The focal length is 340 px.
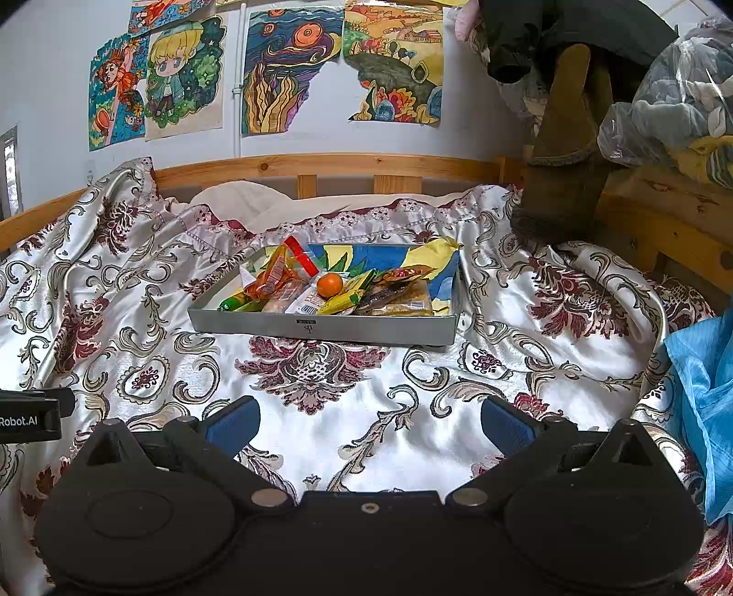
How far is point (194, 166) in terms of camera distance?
757 mm

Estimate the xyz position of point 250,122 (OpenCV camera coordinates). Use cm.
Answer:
(-32.1, -51.6, 76.9)

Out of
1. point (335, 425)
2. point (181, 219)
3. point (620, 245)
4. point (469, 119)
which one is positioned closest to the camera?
point (335, 425)

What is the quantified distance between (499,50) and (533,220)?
11.76 inches

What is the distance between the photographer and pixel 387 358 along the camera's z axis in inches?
15.29

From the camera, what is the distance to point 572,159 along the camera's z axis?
39.7 centimetres

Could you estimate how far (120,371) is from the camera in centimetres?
32.0

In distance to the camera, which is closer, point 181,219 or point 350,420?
point 350,420

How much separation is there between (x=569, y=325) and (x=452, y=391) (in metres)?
0.195

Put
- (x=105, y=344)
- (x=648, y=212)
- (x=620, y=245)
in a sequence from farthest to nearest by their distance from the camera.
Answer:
(x=620, y=245)
(x=648, y=212)
(x=105, y=344)

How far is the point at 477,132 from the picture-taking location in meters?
0.802

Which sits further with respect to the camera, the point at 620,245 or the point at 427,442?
the point at 620,245

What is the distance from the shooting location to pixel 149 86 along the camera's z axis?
671 mm

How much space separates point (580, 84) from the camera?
0.352 m

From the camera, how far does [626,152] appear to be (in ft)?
0.961

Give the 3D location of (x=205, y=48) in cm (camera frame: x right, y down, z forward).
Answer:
(-45.5, -73.9, 64.4)

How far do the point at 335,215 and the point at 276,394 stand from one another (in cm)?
50.0

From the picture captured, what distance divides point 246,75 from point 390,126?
421mm

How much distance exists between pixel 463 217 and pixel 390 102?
0.379 metres

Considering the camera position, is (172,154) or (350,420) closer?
(350,420)

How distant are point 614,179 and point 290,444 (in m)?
0.621

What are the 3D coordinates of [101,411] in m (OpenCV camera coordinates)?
(-0.268, 0.095, 0.254)

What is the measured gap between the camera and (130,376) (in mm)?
325
